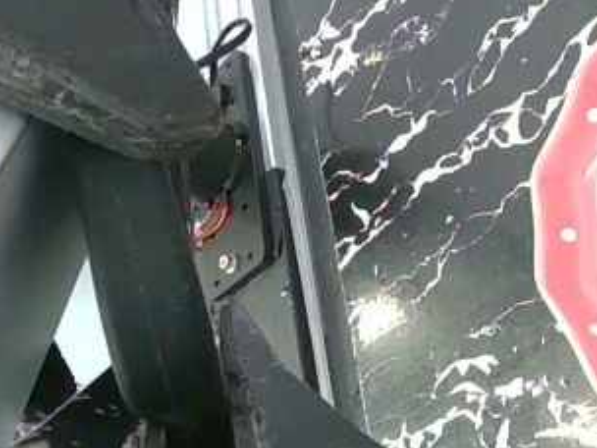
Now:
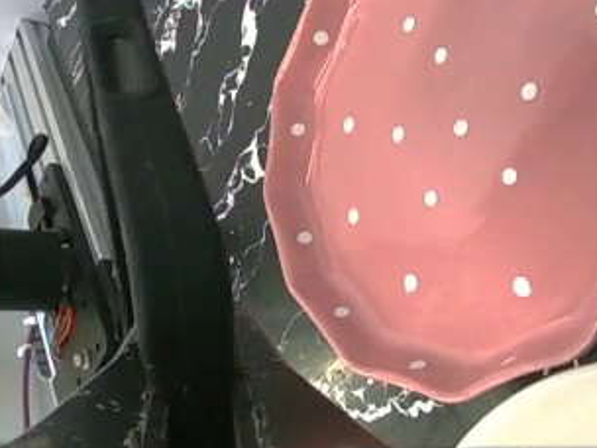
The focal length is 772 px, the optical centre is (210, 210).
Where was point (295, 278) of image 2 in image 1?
[547, 271]
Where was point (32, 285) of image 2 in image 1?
[195, 173]
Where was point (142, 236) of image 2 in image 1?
moved
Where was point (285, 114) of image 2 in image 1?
[586, 93]
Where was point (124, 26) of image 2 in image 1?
moved
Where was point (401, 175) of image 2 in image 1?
out of view
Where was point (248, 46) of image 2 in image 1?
out of view
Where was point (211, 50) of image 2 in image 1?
out of view
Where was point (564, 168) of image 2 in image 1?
out of view
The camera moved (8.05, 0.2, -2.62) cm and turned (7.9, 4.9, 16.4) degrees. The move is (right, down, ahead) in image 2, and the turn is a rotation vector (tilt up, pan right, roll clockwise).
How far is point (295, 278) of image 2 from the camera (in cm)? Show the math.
Match in image 1: (547, 271)
Lens distortion: small
With the camera's turn undone = (547, 271) rotated by (-7.9, -4.9, -16.4) degrees = (494, 287)
Parallax in x = 494 - 295 = 199 px
Pixels from centre = 494 - 210 = 284 px
Depth = (focal length · move right - pixels from centre · move ahead) / parallax = (772 · 8.05 - 284 · (-2.62)) / 199 = (6214.6 - (-744.08)) / 199 = 6958.68 / 199 = 35.0 cm
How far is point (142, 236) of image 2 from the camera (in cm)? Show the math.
Match in image 1: it moved, so can't triangulate
Depth ≈ 9.2 cm
